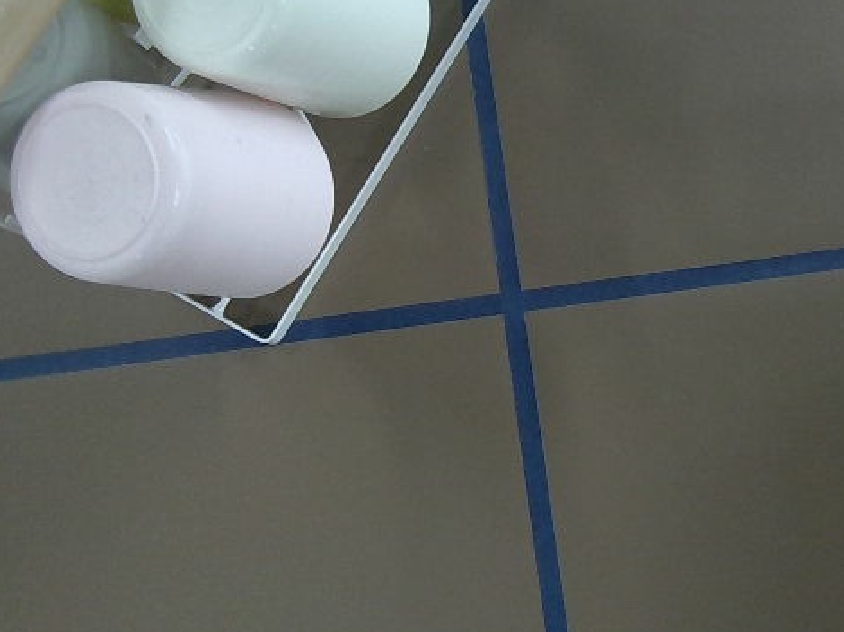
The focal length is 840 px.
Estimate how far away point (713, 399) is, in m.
0.385
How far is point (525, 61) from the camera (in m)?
0.407
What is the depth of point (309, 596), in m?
0.372
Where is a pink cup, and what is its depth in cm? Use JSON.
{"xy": [148, 187], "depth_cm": 22.7}
